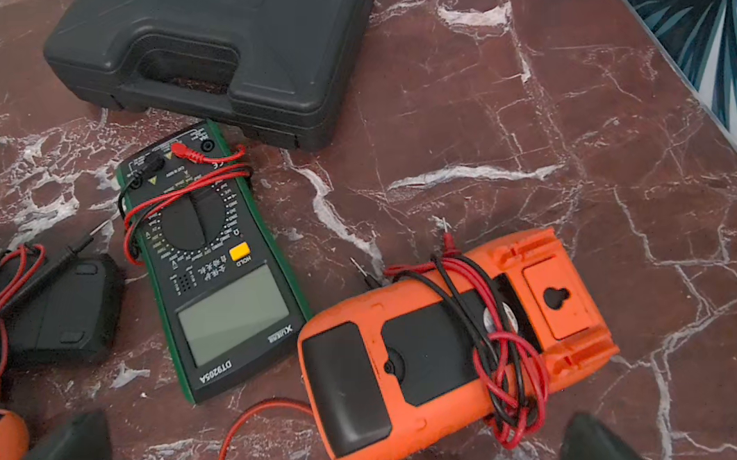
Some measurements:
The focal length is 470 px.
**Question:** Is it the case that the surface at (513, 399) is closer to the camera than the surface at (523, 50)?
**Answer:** Yes.

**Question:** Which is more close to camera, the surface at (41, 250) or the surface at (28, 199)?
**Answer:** surface at (41, 250)

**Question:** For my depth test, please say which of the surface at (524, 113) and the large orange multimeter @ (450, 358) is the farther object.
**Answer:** surface at (524, 113)

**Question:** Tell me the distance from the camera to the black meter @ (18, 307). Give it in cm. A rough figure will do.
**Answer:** 29

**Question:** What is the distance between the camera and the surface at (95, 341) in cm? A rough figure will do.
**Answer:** 29

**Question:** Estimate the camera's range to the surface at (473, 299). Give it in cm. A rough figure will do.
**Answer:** 28

